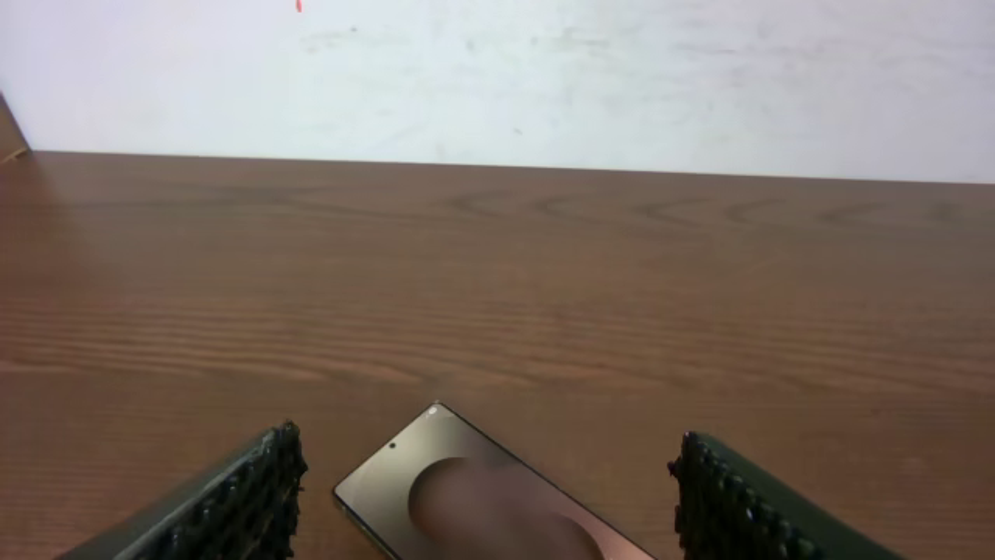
the phone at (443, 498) horizontal side vs hand - Left.
Wrist camera up/down from the gripper's centerline toward the phone - Down.
approach-axis distance from the gripper tips to the phone - 0.105 m.
